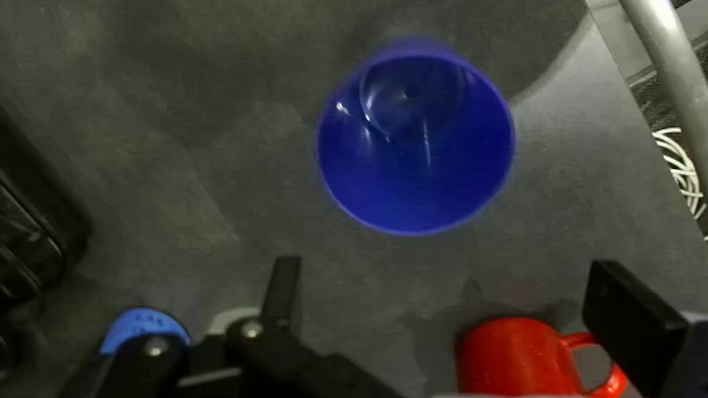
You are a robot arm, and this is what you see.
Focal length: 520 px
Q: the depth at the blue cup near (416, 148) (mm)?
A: About 301 millimeters
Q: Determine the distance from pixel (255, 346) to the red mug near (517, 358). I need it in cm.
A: About 26.2 centimeters
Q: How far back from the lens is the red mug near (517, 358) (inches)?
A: About 12.9 inches
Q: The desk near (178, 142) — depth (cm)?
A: About 32.4 centimeters
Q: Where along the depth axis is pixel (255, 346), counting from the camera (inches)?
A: About 4.2 inches
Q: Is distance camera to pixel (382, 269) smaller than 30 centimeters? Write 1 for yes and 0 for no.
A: 0
